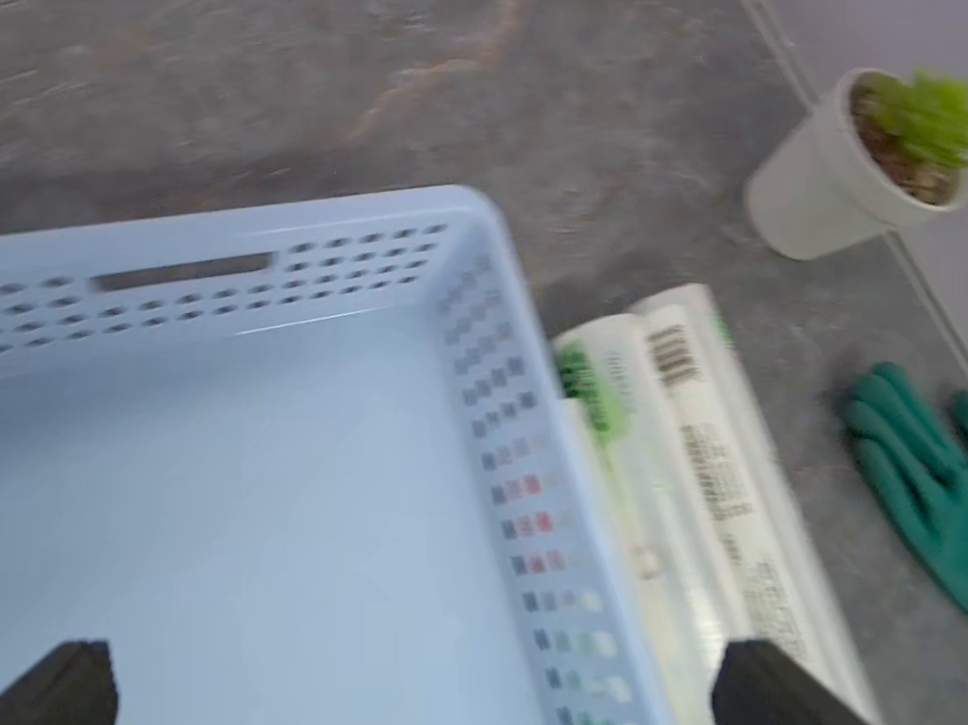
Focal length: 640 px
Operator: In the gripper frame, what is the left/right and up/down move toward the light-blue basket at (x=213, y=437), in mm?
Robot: 83 mm left, then 90 mm down
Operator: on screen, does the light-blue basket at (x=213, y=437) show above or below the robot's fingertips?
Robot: above
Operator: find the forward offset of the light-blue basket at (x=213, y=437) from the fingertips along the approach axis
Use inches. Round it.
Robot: 7 in
